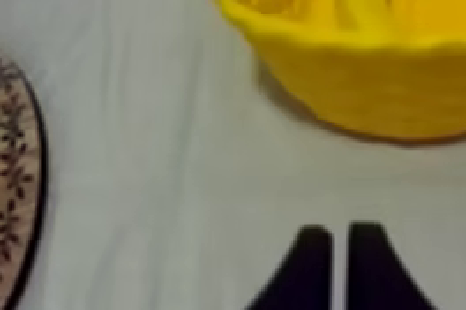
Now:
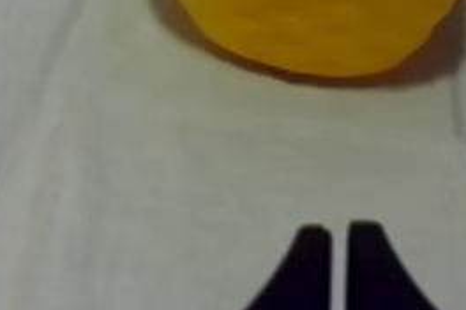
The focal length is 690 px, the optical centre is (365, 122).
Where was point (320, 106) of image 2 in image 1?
[440, 170]
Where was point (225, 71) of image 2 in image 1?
[345, 149]
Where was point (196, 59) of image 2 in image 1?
[316, 140]
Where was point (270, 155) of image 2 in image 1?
[402, 233]
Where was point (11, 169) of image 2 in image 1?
[171, 292]
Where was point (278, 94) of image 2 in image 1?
[399, 164]
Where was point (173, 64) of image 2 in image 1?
[295, 151]
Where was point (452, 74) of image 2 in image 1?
out of view
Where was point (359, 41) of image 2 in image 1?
out of view
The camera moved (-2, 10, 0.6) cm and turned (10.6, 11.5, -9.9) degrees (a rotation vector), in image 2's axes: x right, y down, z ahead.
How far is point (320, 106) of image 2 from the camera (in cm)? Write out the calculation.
Match in image 1: (440, 170)
Lens distortion: small
With the camera's turn undone = (440, 170) rotated by (-10.6, -11.5, 9.9) degrees = (280, 302)
Disparity in y = 302 - 106 = 196 px
Pixels from centre = 302 - 122 = 180 px
Depth = (focal length · move down - pixels from centre · move ahead) / disparity = (690 · 10 - 180 · 0.6) / 196 = (6900 - 108) / 196 = 6792 / 196 = 34.7 cm
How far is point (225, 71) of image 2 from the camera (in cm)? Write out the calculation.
Match in image 1: (345, 149)
Lens distortion: small
With the camera's turn undone = (345, 149) rotated by (-10.6, -11.5, 9.9) degrees = (186, 265)
Disparity in y = 265 - 71 = 194 px
Pixels from centre = 265 - 122 = 143 px
Depth = (focal length · move down - pixels from centre · move ahead) / disparity = (690 · 10 - 143 · 0.6) / 194 = (6900 - 85.8) / 194 = 6814.2 / 194 = 35.1 cm
